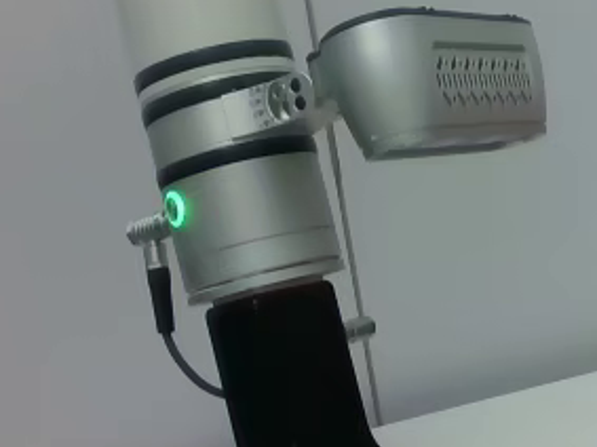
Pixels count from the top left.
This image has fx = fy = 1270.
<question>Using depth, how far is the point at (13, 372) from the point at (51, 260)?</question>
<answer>About 7.4 cm, straight-line.</answer>
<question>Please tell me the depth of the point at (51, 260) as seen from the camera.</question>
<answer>81.4 cm from the camera.</answer>
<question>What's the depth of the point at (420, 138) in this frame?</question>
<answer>Close to 46.0 cm.</answer>
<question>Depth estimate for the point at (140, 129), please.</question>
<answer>I'd say 81.4 cm.</answer>
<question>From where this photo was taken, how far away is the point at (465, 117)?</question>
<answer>I'd say 47.1 cm.</answer>
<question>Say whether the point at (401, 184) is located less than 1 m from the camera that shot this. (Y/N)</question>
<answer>Y</answer>
